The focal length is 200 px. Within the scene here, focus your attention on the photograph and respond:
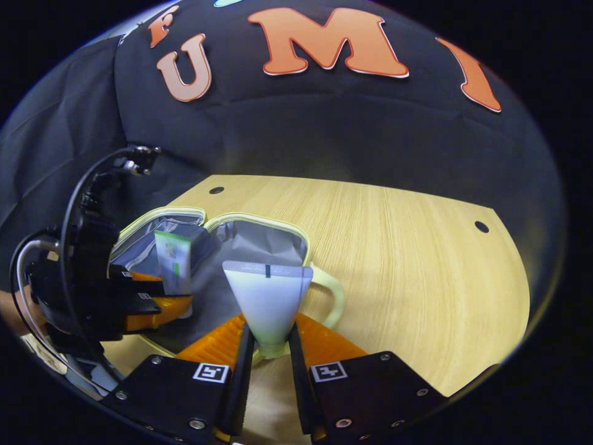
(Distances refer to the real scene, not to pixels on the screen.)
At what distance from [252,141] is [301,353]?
2.111 ft

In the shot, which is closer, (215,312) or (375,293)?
(215,312)

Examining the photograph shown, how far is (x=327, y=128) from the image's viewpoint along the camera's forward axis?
0.482 meters

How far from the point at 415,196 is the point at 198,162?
81.9 cm

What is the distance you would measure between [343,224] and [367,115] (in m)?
0.320

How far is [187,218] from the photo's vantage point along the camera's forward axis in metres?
0.407

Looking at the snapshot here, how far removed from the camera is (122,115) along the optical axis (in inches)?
21.59

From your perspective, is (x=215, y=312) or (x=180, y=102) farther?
(x=180, y=102)

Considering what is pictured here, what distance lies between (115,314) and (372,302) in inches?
13.49

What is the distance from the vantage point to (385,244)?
38.8 centimetres

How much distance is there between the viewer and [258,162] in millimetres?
647

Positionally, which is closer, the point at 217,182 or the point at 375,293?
the point at 375,293

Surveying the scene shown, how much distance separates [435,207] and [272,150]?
21.59 inches

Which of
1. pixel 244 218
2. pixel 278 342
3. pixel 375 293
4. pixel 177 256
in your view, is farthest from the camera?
pixel 244 218

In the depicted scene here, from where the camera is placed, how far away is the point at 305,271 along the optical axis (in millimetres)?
91

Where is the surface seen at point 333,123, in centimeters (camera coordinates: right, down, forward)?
(10.8, -29.6, 46.5)

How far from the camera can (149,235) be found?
38.3 centimetres

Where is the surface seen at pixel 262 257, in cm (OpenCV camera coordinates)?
(-6.1, 7.4, 35.9)

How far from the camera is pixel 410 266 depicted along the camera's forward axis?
0.333m

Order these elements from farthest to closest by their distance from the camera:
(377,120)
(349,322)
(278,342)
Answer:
(377,120), (349,322), (278,342)

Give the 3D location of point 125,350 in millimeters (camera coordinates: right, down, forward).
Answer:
(-286, 259, 170)

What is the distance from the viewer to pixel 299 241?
1.088 feet

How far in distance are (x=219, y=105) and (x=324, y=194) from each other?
0.464m
